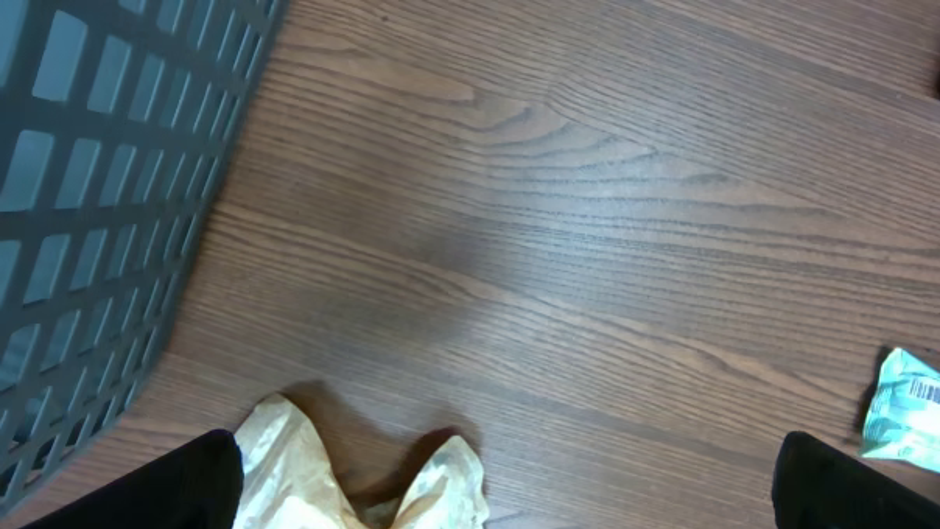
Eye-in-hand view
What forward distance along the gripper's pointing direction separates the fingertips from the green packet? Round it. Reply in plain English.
23 centimetres in the pointing direction.
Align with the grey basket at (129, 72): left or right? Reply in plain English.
I'd say left.
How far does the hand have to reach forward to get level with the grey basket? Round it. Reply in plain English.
That'd be 13 centimetres.
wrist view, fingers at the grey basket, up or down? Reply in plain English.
Should be up.
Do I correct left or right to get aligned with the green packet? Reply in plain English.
right
